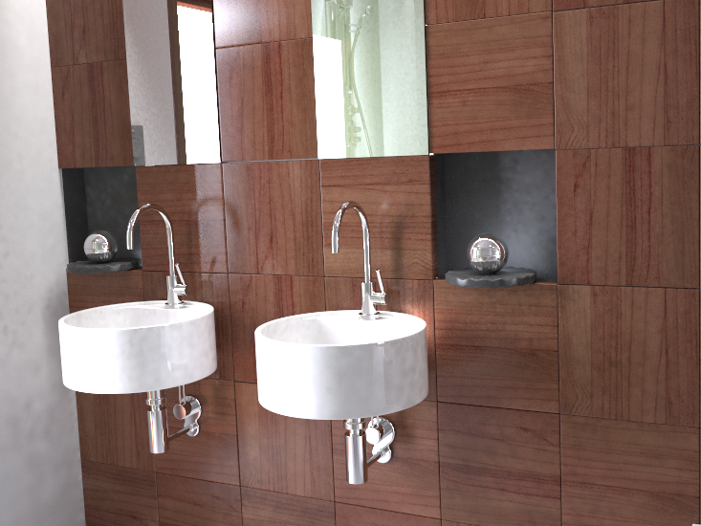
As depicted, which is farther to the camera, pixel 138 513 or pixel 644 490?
pixel 138 513

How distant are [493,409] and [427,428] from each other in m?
0.20

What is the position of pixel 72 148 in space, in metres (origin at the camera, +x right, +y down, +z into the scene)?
(-0.87, -0.36, 2.65)

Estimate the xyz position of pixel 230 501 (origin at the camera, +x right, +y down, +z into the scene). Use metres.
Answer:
(-0.36, 0.71, 2.55)

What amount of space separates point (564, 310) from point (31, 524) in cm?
175

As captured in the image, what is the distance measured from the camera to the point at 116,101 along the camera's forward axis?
2549 mm

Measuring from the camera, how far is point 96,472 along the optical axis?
2.79 m

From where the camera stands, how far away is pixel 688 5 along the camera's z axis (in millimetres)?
1804

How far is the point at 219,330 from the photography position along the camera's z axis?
2488 millimetres

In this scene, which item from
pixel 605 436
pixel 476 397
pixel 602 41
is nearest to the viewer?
pixel 602 41

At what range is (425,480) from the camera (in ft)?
7.38

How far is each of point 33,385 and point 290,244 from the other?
96cm

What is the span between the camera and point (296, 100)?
2.27m

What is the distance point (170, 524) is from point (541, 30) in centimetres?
184

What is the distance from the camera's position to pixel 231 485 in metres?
2.54

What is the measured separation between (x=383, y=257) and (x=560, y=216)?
475mm

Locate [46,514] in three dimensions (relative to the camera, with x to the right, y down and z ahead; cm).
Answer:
(-95, 79, 269)

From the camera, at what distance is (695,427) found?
75.6 inches

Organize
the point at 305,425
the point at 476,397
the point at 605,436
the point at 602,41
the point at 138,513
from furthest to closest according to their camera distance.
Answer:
the point at 138,513
the point at 305,425
the point at 476,397
the point at 605,436
the point at 602,41

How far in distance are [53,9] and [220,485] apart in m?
1.55

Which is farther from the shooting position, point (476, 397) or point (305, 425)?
point (305, 425)

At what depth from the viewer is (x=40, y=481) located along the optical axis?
2667 mm
